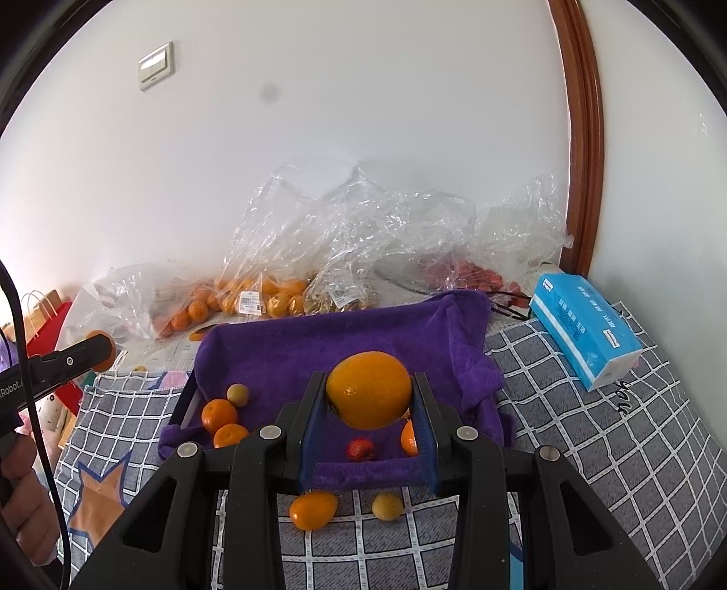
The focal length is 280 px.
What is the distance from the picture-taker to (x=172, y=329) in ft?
1.36

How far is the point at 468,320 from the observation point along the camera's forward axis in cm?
33.7

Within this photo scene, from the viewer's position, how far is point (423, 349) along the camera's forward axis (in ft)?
1.08

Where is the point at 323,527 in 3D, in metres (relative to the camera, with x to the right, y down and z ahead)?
(-0.037, 0.178, 0.176)

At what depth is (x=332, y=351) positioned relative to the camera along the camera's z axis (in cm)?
34.6

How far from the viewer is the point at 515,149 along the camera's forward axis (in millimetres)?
398

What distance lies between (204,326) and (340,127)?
0.41m

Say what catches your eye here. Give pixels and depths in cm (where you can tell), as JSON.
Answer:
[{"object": "small yellow fruit", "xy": [387, 506], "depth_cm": 17.6}, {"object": "blue tissue pack", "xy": [586, 331], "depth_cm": 23.5}, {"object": "mandarin", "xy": [314, 511], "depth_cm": 17.0}, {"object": "small red fruit", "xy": [361, 449], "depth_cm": 21.5}, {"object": "grey checked cloth", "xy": [614, 454]}]

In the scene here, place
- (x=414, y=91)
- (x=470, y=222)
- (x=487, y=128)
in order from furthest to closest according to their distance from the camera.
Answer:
1. (x=487, y=128)
2. (x=414, y=91)
3. (x=470, y=222)

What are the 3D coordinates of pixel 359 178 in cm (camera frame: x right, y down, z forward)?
(-1.6, -21.1, 41.4)

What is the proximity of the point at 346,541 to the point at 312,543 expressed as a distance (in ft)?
0.09

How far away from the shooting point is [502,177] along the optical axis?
0.43m

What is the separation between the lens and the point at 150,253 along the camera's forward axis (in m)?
0.46

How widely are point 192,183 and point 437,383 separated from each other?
516mm

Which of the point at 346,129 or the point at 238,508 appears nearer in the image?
the point at 238,508

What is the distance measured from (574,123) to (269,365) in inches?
26.82

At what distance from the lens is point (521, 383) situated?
10.59 inches
